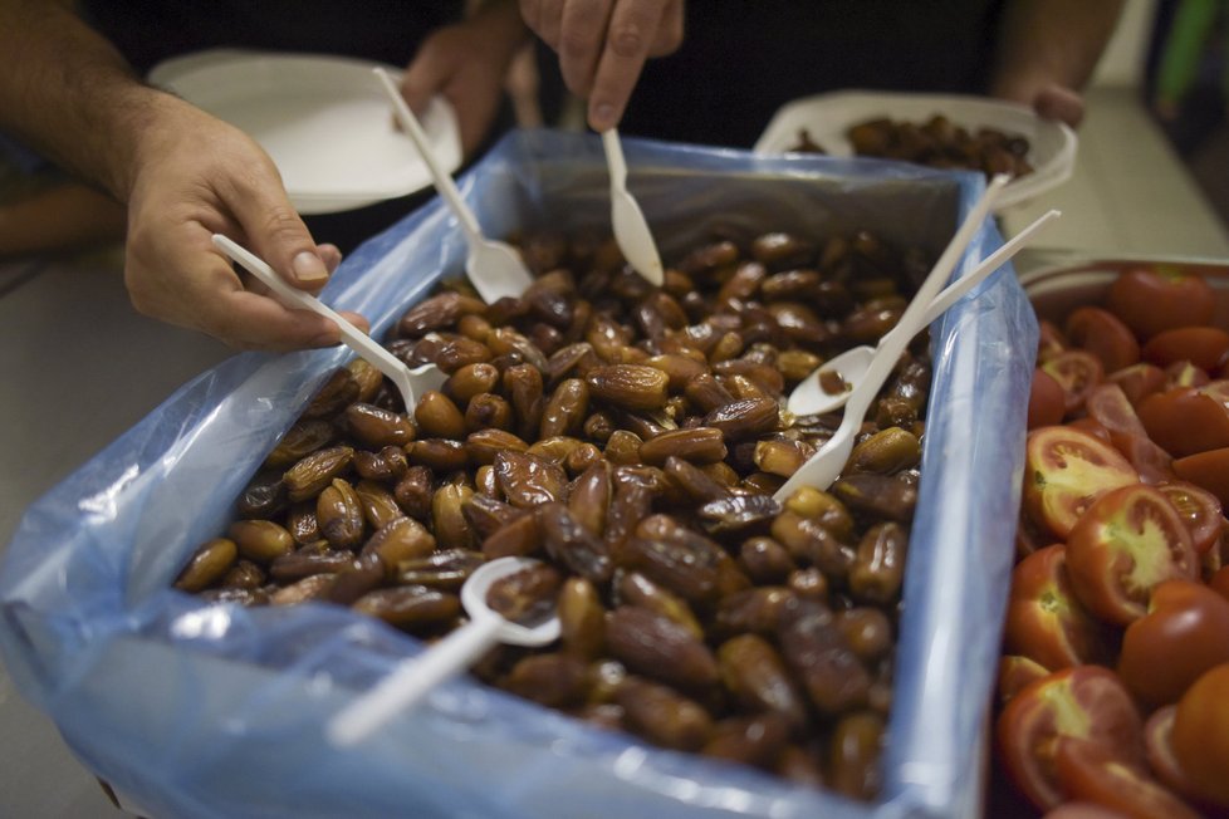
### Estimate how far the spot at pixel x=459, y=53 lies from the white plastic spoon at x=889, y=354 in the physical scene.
370 mm

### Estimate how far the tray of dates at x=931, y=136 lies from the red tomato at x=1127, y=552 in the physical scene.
317 mm

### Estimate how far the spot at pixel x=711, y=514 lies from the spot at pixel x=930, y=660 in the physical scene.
103 mm

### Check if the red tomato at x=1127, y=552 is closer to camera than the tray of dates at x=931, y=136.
yes

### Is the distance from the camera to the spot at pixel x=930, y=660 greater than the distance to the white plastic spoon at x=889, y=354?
no

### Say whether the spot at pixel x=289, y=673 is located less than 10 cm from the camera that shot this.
no

